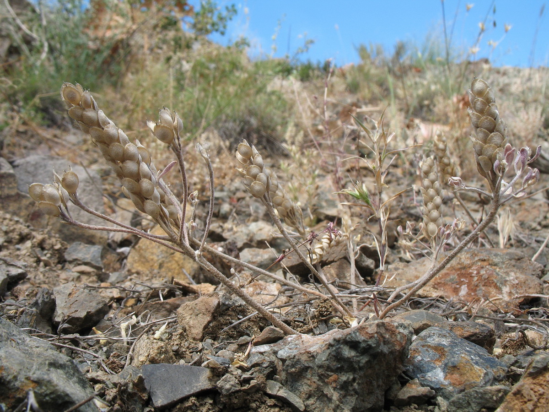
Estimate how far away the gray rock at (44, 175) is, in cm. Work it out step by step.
Edges: (28, 156), (106, 244)
Actual size ~ 7.4 cm
Size in the image = sqrt((106 - 28)**2 + (244 - 156)**2) = 118 px
Focal length ~ 520 px
Depth = focal length * actual size / size in the image = 520 * 7.4 / 118 = 32.6 cm
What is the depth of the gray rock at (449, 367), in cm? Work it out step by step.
Edges: (416, 336), (502, 380)
Actual size ~ 2.6 cm
Size in the image = sqrt((502 - 416)**2 + (380 - 336)**2) = 97 px
Depth = focal length * actual size / size in the image = 520 * 2.6 / 97 = 13.9 cm
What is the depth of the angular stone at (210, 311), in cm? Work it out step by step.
Edges: (184, 326), (239, 303)
Actual size ~ 2.0 cm
Size in the image = sqrt((239 - 184)**2 + (326 - 303)**2) = 60 px
Depth = focal length * actual size / size in the image = 520 * 2.0 / 60 = 17.3 cm
